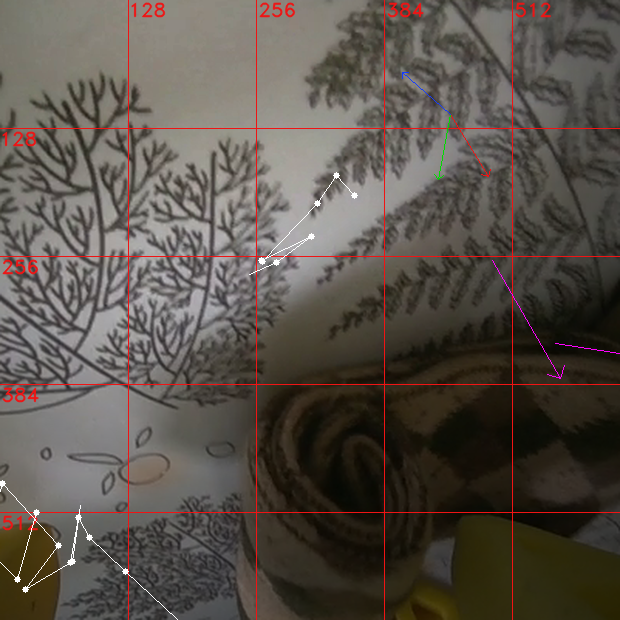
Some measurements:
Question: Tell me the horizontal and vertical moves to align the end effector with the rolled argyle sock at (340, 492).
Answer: Shift it 1.3 cm to the right and 0.9 cm up.

